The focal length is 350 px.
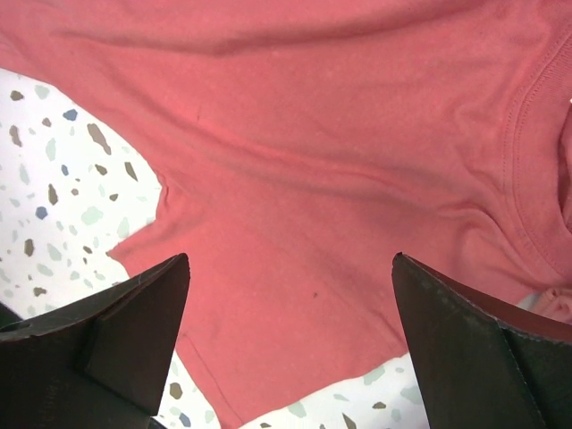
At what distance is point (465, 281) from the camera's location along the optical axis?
0.221 meters

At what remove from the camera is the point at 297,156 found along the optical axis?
237 millimetres

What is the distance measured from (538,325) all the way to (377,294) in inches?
6.73

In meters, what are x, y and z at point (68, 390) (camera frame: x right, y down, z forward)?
(-0.045, 0.034, 0.069)

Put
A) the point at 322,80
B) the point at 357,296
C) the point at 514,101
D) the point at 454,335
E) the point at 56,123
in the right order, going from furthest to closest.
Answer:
the point at 56,123, the point at 357,296, the point at 322,80, the point at 514,101, the point at 454,335

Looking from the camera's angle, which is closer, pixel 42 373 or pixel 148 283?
pixel 42 373

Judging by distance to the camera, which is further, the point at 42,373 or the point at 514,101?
the point at 514,101

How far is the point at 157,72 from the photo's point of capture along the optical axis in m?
0.255

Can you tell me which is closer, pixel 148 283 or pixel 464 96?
pixel 148 283

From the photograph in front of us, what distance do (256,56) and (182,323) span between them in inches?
8.78

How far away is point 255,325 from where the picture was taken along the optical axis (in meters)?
0.280

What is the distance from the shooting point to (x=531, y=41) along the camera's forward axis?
0.182 metres

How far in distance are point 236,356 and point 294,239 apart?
4.69 inches

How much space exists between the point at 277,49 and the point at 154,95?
102 mm

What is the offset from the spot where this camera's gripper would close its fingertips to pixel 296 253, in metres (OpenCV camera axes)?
(0.004, 0.006, 0.105)

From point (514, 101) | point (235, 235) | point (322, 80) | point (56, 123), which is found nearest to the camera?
point (514, 101)

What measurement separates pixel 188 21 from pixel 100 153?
0.130 meters

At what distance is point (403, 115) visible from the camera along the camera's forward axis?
210mm

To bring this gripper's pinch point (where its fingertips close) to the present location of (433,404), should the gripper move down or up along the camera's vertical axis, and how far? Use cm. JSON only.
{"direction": "down", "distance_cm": 3.9}

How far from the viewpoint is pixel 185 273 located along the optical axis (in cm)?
14.5

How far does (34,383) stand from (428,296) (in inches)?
3.98

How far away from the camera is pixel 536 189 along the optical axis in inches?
7.74

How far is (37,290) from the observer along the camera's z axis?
1.173 ft

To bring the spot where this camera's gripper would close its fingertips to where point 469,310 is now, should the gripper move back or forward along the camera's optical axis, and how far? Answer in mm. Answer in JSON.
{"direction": "back", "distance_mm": 64}

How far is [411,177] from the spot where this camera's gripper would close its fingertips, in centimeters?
11.0

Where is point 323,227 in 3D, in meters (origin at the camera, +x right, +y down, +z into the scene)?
(0.021, 0.005, 0.243)

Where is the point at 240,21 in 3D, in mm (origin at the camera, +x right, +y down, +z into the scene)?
(-34, -129, 227)
